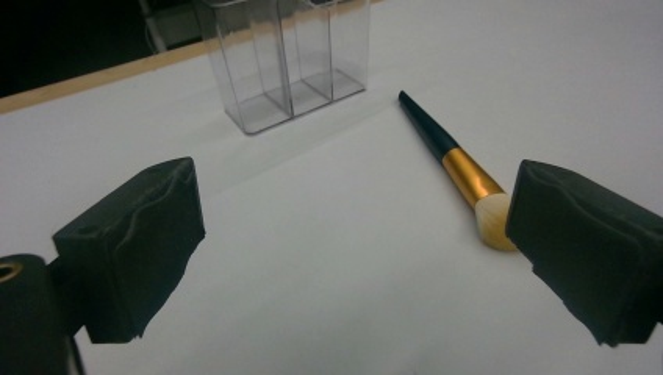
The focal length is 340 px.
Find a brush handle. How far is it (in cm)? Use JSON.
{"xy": [440, 144], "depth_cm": 24.4}
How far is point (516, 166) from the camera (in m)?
0.242
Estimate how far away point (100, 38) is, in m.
1.727
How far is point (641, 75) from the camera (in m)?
0.329
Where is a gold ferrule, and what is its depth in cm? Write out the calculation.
Position in the image: (477, 185)
Opposite edges: (459, 188), (479, 168)
Apparent span = sqrt((479 - 459)^2 + (188 - 168)^2) = 28 px
Real span: about 1.9 cm
Depth = focal length * real span / apparent span = 340 * 1.9 / 28 = 23.1 cm
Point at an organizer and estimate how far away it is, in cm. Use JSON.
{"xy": [288, 44], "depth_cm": 25.3}
